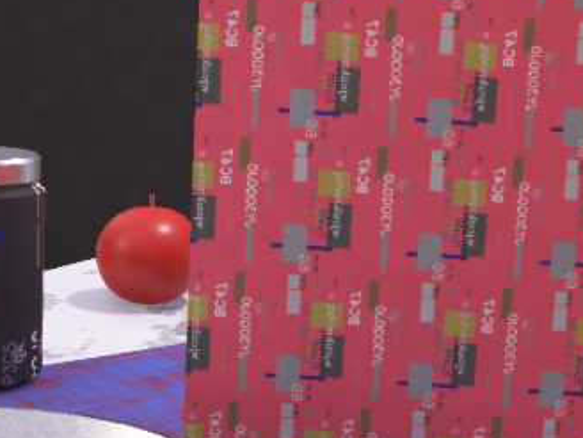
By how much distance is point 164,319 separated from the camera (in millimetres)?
857

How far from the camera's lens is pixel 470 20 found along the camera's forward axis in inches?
19.57

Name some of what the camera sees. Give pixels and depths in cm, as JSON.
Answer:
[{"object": "box", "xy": [452, 200], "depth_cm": 51.1}]

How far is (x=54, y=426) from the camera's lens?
52.9 cm

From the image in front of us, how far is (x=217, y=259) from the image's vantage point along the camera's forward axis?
1.726 feet

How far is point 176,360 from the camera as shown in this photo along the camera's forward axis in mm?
758

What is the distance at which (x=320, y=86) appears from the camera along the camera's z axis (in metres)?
0.508

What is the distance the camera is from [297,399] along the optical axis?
0.534 m
